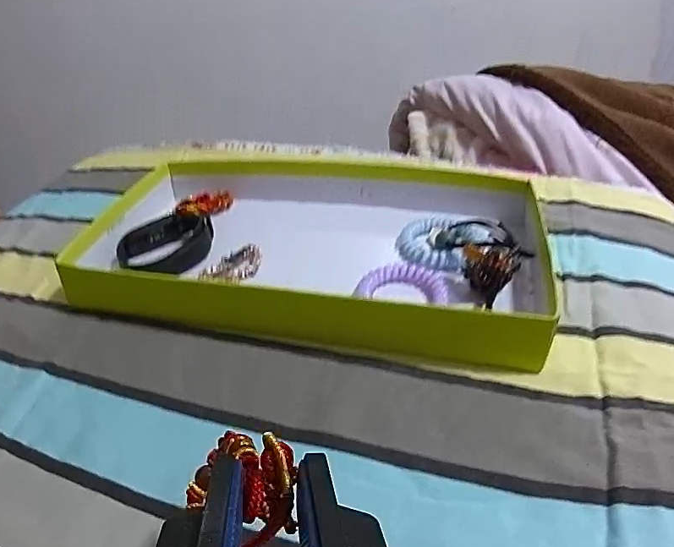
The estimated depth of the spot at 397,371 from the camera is 9.5 inches.
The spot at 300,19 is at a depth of 47.4 inches.
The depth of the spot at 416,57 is 52.1 inches.
